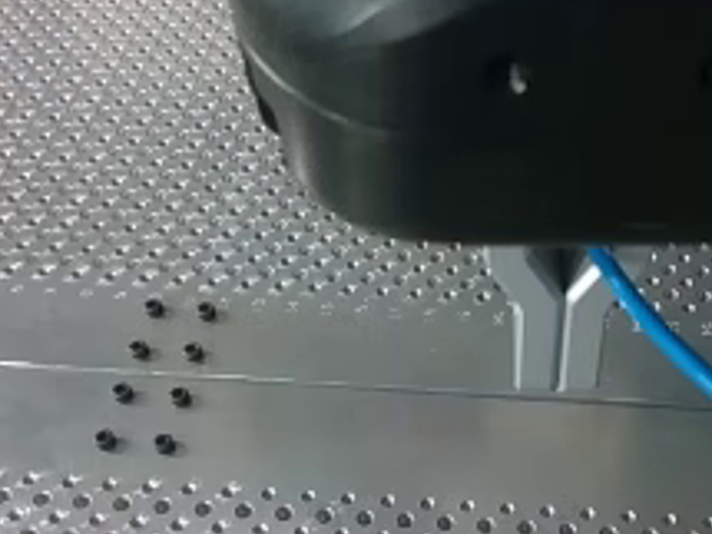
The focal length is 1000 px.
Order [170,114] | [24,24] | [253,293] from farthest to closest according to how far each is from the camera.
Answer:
[24,24] > [170,114] > [253,293]

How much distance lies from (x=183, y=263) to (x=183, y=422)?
117 millimetres

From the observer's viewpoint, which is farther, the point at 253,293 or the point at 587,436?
the point at 253,293

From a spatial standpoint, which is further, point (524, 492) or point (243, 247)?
point (243, 247)

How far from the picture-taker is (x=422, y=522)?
0.486 meters

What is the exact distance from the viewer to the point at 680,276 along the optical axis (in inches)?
22.96

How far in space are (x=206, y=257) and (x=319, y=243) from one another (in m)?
0.067

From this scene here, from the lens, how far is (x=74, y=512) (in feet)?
1.665

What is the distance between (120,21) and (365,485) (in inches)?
17.85

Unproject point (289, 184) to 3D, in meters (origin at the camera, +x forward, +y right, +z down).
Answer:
(0.666, -0.042, -0.053)

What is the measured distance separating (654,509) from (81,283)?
35.2 cm

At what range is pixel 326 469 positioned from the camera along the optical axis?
51.2 cm

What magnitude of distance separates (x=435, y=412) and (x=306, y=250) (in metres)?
0.145

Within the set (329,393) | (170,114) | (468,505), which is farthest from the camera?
(170,114)

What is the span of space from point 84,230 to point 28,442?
155 millimetres

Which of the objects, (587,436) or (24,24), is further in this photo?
(24,24)

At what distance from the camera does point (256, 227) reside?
637 mm

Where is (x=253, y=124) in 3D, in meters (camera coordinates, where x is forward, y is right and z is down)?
(0.707, -0.069, -0.096)

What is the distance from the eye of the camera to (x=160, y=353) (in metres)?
0.574

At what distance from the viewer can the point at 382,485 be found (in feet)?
1.647

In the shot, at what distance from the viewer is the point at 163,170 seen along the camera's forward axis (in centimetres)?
67.9

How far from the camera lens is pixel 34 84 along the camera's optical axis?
751 millimetres

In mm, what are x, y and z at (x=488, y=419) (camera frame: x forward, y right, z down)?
(525, 70, 81)
